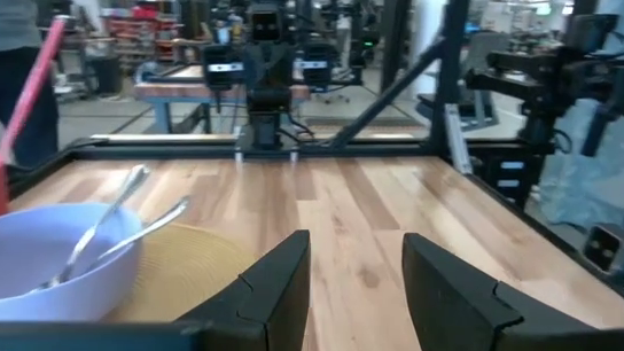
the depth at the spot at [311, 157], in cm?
I'd estimate 78.1 centimeters.
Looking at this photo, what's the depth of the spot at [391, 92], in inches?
The camera is 29.2 inches from the spot at [391, 92].
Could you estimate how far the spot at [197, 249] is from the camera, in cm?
Maybe 44.4 centimeters.
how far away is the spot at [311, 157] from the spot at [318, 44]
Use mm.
Around 269 millimeters, point to point.
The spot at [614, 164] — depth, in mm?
It's about 2016 millimeters away.
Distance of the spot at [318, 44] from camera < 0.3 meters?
no
